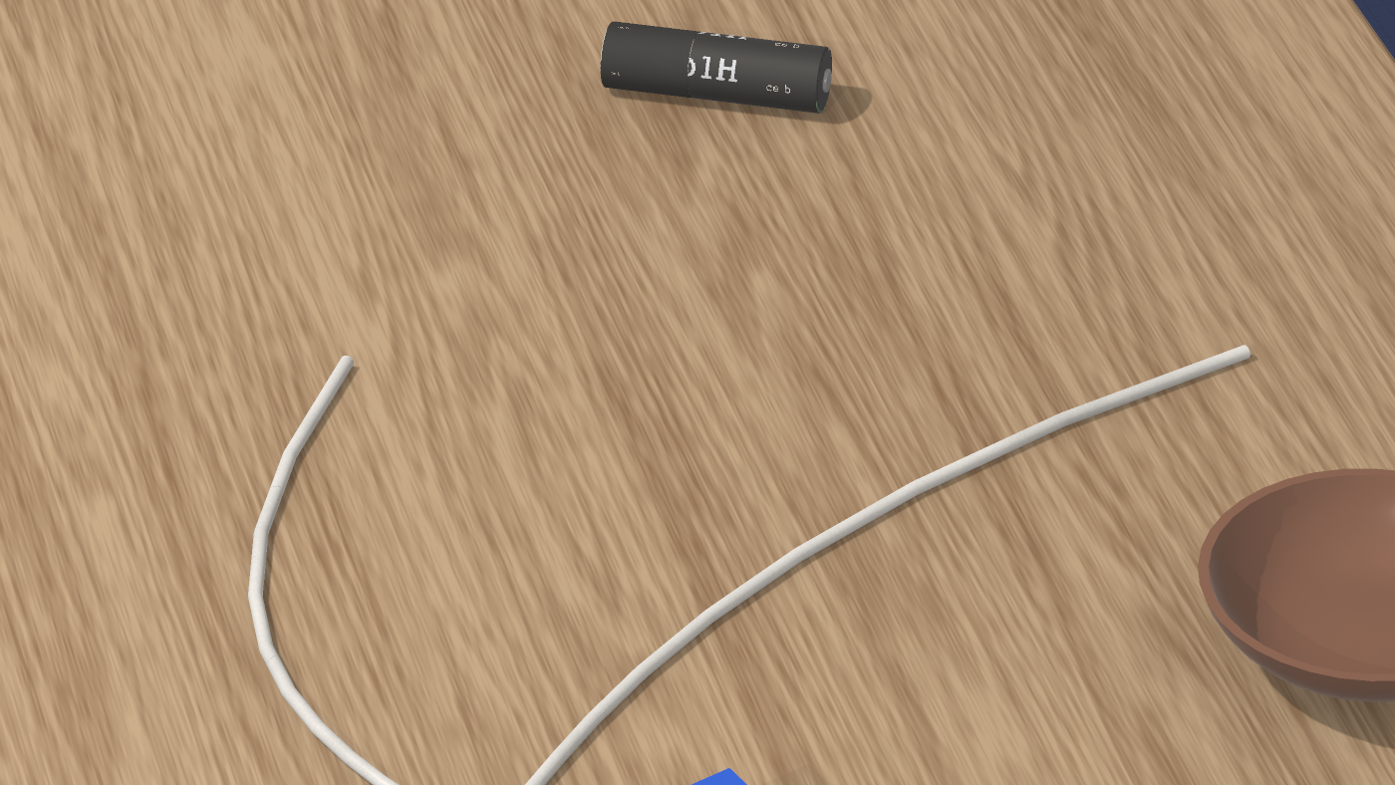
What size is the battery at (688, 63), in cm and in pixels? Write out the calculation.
Physical size ≈ 7.3 cm
Endpoints: (601, 53), (830, 81)
Size in pixels = √((830 - 601)² + (81 - 53)²) = 231 px
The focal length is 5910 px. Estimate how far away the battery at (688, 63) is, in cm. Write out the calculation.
Depth = focal length × physical size / size in pixels = 5910 × 7.3 / 231 = 186.8 cm
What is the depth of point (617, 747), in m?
1.599
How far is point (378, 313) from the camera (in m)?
1.766
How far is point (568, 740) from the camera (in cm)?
159.5
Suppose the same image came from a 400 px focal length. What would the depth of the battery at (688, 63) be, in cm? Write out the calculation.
Depth = focal length × physical size / size in pixels = 400 × 7.3 / 231 = 12.6 cm
